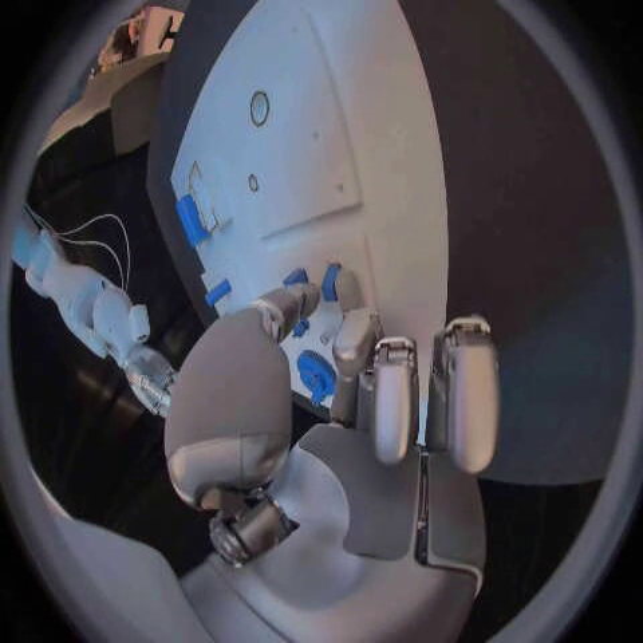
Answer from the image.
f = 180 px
Give an estimate of the distance between the surface at [196, 198] and the surface at [411, 292]. (in mm) Roughly is fine. Answer: about 267mm
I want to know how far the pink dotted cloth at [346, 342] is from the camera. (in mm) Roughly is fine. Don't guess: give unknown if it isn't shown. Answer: unknown
Am I right that the surface at [193, 152] is closer to the camera than the surface at [385, 185], or not? Write 1 for yes and 0 for no. Answer: 0
